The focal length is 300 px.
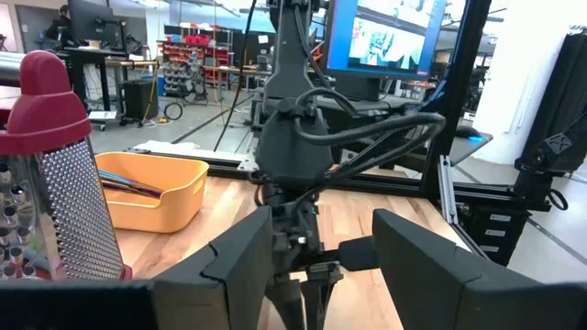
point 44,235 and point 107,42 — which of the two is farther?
point 107,42

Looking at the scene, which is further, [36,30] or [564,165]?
[36,30]

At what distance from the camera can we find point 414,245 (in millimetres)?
76

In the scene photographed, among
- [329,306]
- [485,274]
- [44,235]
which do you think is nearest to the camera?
[485,274]

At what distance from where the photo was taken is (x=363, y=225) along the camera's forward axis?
53.6cm

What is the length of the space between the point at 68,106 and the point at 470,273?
11.43 inches

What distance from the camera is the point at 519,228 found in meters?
0.676

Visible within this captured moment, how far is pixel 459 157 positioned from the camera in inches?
32.30

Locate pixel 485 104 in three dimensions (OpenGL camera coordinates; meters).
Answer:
(2.325, 0.785, -3.615)

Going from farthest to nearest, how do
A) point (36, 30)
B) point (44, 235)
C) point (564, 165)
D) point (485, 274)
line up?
point (36, 30), point (564, 165), point (44, 235), point (485, 274)

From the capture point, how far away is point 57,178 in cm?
23.3

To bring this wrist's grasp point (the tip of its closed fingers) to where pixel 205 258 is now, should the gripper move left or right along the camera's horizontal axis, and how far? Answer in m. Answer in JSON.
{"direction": "left", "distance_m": 0.031}

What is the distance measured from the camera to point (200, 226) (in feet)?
1.585

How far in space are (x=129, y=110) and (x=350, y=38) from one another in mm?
3751

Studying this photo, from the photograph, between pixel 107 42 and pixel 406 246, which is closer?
pixel 406 246

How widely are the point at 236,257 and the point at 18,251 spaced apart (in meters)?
0.260

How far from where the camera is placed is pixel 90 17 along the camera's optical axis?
10.930ft

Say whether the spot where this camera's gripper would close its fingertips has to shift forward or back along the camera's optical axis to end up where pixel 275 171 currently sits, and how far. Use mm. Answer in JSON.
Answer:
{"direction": "forward", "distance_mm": 139}

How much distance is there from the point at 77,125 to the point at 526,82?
4.379 m

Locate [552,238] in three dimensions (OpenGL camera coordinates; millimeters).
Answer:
(1945, -538, -2229)

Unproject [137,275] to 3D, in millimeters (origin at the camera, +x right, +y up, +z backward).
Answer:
(-198, -134, -367)

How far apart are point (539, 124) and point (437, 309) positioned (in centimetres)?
467.1

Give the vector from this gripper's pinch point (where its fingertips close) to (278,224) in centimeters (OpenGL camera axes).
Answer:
(-2.5, -2.8, -14.0)

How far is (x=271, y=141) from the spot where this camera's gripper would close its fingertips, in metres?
0.154

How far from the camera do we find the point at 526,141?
370.3cm

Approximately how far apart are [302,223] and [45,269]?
0.212 metres

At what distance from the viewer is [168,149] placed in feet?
2.532
